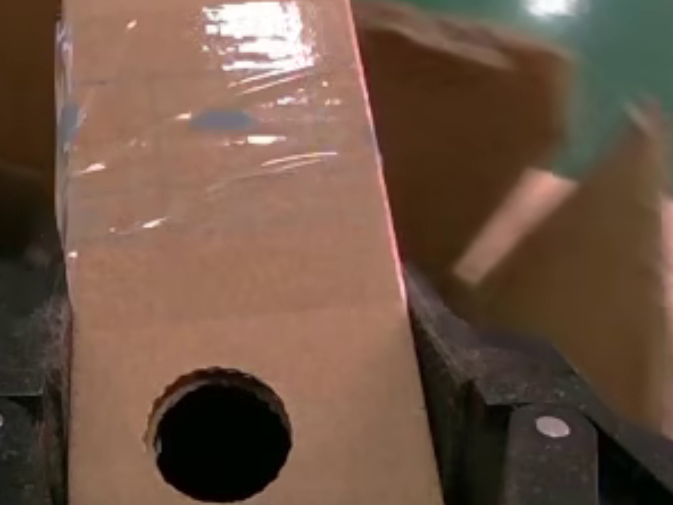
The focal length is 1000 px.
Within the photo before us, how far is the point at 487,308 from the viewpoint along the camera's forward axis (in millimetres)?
483

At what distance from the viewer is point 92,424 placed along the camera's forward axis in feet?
0.443

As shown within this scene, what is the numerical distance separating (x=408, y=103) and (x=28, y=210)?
20.8 cm

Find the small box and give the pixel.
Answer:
(233, 155)

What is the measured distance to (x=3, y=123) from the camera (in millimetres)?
459

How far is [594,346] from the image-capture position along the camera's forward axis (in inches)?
15.26

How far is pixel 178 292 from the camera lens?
145 mm

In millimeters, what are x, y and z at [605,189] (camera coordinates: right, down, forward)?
(105, -25, 419)

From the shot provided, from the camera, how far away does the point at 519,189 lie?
47.2 cm

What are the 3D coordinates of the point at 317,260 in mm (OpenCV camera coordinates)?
(-3, 1, 152)

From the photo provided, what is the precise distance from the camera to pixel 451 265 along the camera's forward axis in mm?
516

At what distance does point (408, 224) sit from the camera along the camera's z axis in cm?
49.0
